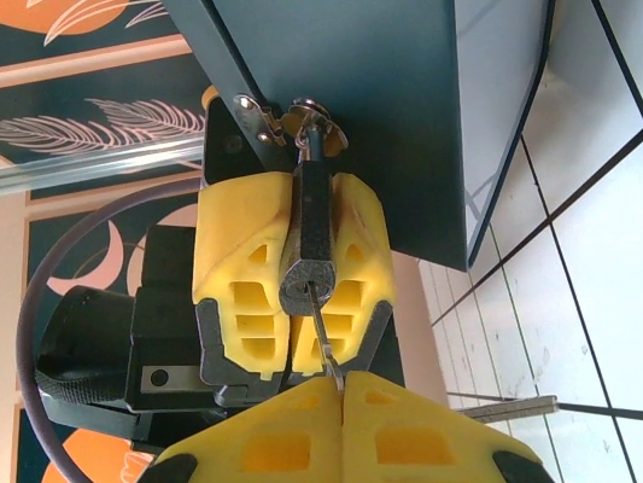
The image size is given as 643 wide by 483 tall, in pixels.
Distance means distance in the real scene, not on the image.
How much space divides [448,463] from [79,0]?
2.294ft

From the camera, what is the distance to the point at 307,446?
0.069 metres

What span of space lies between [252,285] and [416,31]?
0.239 feet

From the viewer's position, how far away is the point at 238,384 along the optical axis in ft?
0.498

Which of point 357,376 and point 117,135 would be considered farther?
point 117,135

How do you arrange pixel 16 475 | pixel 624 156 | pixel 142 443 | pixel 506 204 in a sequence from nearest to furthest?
pixel 624 156 < pixel 142 443 < pixel 506 204 < pixel 16 475

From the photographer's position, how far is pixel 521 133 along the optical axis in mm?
272

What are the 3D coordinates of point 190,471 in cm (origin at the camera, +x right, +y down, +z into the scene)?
(-1.7, 2.9, 6.2)

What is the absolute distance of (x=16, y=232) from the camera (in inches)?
36.55

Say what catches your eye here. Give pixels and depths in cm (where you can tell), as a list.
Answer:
- key [323,343]
- padlock [309,240]: 10.5 cm
- metal hasp [259,123]: 14.0 cm

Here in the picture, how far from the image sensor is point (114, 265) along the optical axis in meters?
0.896

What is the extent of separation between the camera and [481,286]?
1.368 ft

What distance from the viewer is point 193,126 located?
2.938ft

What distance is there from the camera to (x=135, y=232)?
912mm

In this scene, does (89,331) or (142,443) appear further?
(142,443)

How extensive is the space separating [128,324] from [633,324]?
0.759 feet

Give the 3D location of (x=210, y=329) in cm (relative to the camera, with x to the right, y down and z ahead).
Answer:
(-3.0, 2.4, 13.2)

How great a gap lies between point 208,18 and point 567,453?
1.028ft
